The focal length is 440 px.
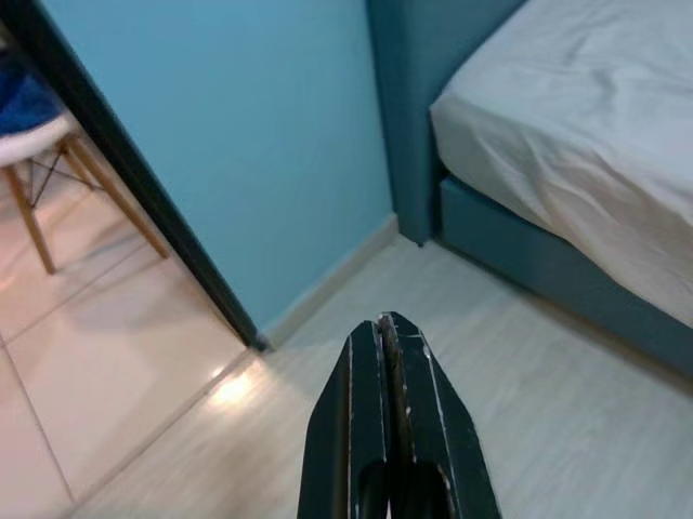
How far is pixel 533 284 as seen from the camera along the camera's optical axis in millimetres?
876

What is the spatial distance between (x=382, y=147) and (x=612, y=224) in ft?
1.444

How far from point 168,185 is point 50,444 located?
0.704 meters

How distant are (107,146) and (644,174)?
66.8 cm

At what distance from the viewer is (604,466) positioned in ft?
2.402

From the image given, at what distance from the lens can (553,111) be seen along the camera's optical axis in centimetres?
63.6

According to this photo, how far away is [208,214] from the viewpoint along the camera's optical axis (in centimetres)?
68.7

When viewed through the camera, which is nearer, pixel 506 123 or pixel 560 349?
pixel 506 123

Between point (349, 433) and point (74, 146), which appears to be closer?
point (349, 433)

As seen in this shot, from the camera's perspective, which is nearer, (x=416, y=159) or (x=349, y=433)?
(x=349, y=433)

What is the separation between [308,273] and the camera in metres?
0.925

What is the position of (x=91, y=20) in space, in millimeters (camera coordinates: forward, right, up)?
(457, -264, 243)

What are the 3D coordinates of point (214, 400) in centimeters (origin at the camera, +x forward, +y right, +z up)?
(92.3, -27.9, -29.9)

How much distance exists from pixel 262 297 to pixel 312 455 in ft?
2.663

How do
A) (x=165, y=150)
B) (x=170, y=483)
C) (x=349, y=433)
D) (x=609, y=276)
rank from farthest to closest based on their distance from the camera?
(x=170, y=483), (x=609, y=276), (x=165, y=150), (x=349, y=433)

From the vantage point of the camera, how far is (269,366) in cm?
94.4

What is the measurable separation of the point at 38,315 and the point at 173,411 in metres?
0.523

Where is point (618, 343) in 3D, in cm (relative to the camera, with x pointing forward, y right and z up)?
(84.1, 51.2, -16.5)

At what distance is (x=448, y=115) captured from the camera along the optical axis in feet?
2.454

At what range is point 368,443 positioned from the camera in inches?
2.70

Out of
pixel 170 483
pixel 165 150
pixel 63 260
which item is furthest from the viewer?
pixel 63 260

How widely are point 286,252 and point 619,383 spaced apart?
0.657 metres

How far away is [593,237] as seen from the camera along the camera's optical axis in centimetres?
65.2
